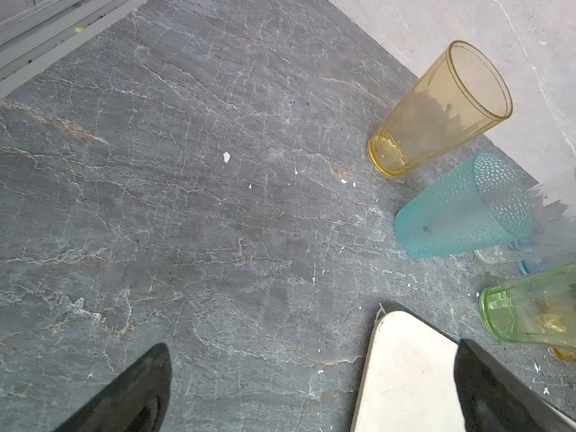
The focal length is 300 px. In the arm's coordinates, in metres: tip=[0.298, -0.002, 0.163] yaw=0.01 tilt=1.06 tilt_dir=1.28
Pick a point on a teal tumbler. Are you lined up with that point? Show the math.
Teal tumbler: at (473, 212)
Going straight down, the gripper lands at: (215, 370)
Offset right in the image ≈ 0.175 m
Offset up in the image ≈ 0.110 m
Image right, in the arm's axes = (cos(yaw), sin(yaw)) = (cos(0.01), sin(0.01)) = (1.000, 0.010)
Image up, in the arm's axes = (-sin(yaw), cos(yaw)) = (-0.010, 1.000)
Move = offset right * image right + offset up * image up = 0.175 * (1.000, 0.010) + 0.110 * (-0.010, 1.000) = (0.174, 0.112) m
New position = tip + move = (0.298, -0.002) + (0.174, 0.112) = (0.472, 0.110) m
Distance to move = sqrt(0.174^2 + 0.112^2) = 0.207 m
Lined up (within 0.02 m)? 0.207 >= 0.02, so no
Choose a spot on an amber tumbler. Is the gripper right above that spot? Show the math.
Amber tumbler: at (458, 101)
Going straight down, the gripper lands at: (215, 370)
Offset right in the image ≈ 0.151 m
Offset up in the image ≈ 0.194 m
Image right, in the arm's axes = (cos(yaw), sin(yaw)) = (cos(0.01), sin(0.01)) = (1.000, 0.010)
Image up, in the arm's axes = (-sin(yaw), cos(yaw)) = (-0.010, 1.000)
Move = offset right * image right + offset up * image up = 0.151 * (1.000, 0.010) + 0.194 * (-0.010, 1.000) = (0.149, 0.196) m
New position = tip + move = (0.298, -0.002) + (0.149, 0.196) = (0.447, 0.194) m
Distance to move = sqrt(0.149^2 + 0.196^2) = 0.246 m
Lined up (within 0.02 m)? 0.246 >= 0.02, so no
